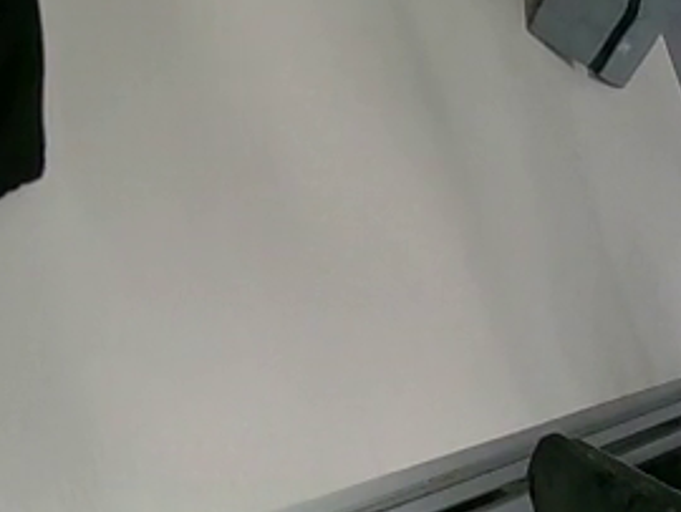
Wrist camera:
Prompt: Tell me the distance from the viewpoint to pixel <296, 152>. Measure in mm.
Response: approx. 535 mm

Prompt: How far away does pixel <296, 197> sit from the point where this was shot (mm)?
Response: approx. 525 mm

Prompt: pixel <306, 281> or pixel <54, 205> nearer to camera
Response: pixel <54, 205>

Prompt: Is the distance from the camera to pixel <601, 137> greater than the distance to pixel <200, 276>? True or false?
Response: true

Prompt: How far from pixel <296, 152> is pixel <167, 165> (mm)?
Response: approx. 87 mm

Prompt: Where along the depth axis is pixel <167, 165>, counting from the camera (mm)?
Response: approx. 473 mm

Prompt: how far is pixel <601, 137> from pixel <54, 205> in real life
Measure in mm.
Response: approx. 469 mm

